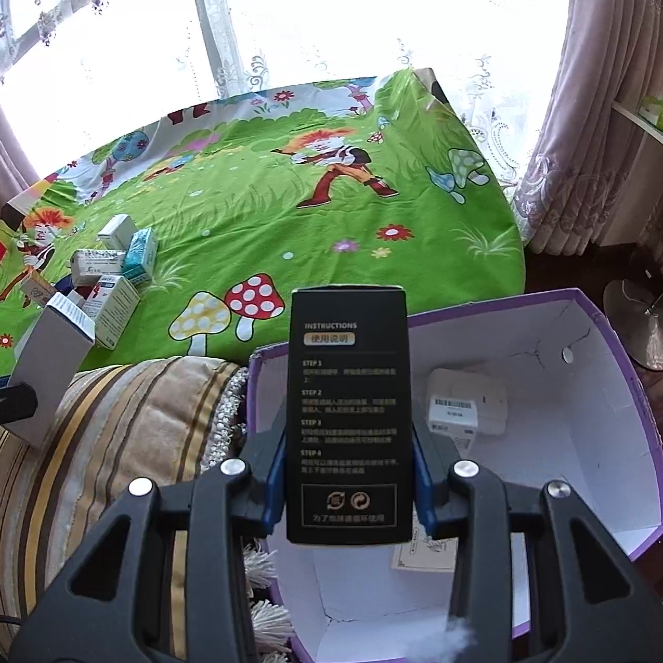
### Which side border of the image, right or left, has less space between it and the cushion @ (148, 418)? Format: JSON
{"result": "left"}

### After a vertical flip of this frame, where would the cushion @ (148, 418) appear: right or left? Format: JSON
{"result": "left"}

